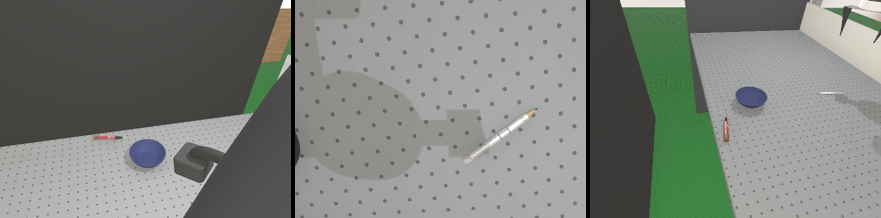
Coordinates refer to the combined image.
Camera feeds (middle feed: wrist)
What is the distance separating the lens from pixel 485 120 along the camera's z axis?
341mm

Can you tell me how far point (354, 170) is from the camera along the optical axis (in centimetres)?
38.3

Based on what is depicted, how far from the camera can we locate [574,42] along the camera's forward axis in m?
0.32

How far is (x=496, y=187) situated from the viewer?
337 mm

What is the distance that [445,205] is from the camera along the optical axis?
35.4 cm

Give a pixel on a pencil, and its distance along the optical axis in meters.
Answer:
(498, 137), 0.329 meters

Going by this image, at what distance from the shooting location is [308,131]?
39.7cm
